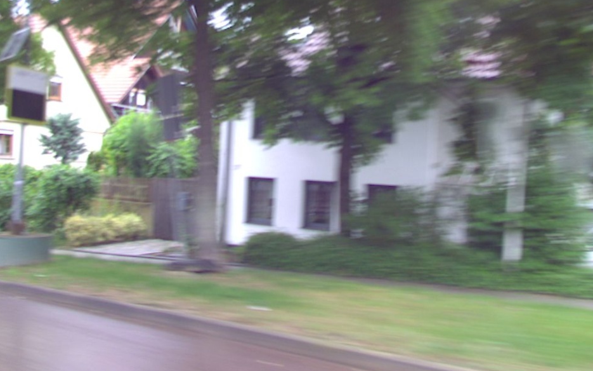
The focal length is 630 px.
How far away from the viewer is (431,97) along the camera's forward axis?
13.8 metres

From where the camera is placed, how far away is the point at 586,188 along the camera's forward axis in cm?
1082

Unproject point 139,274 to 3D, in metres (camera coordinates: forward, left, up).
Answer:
(8.97, 2.25, -1.23)

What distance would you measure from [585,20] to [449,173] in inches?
240

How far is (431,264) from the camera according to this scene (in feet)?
38.4

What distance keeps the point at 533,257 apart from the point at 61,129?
2003cm

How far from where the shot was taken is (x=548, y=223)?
1070 centimetres

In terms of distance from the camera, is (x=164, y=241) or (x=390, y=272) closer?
(x=390, y=272)

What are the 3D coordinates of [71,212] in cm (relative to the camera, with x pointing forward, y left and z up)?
(1900, 685, -79)

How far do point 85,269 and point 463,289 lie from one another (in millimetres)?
6226

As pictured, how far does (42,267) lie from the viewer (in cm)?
1000

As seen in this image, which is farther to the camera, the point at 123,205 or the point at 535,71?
the point at 123,205

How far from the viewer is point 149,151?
71.4ft

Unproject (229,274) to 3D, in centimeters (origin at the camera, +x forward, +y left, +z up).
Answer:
(885, 94, -120)

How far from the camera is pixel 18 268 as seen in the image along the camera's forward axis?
983cm

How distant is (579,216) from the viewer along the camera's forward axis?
10.8 m

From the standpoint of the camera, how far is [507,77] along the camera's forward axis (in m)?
14.2

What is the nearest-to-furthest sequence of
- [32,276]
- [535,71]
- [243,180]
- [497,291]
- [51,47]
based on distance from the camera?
[32,276] < [497,291] < [535,71] < [51,47] < [243,180]

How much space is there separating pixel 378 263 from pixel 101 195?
12.9 meters

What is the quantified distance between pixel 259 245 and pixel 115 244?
711cm

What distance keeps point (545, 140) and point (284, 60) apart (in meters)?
5.62

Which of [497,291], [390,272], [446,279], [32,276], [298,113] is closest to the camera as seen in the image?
[32,276]

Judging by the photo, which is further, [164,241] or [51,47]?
[164,241]
